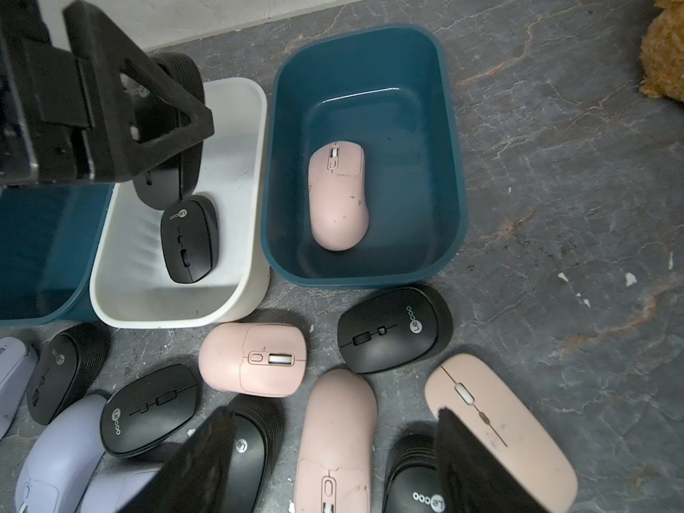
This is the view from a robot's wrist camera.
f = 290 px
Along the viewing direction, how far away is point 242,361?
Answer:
24.2 cm from the camera.
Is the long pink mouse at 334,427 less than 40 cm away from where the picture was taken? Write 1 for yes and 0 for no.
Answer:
1
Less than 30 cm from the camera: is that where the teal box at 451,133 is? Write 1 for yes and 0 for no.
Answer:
1
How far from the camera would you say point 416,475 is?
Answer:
Close to 20.3 cm.
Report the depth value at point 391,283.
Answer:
Roughly 21.1 cm.
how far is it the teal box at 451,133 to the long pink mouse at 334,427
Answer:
About 23.4 cm.
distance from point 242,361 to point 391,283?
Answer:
Just about 14.0 cm.
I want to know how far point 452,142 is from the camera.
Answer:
23.1 cm, roughly.
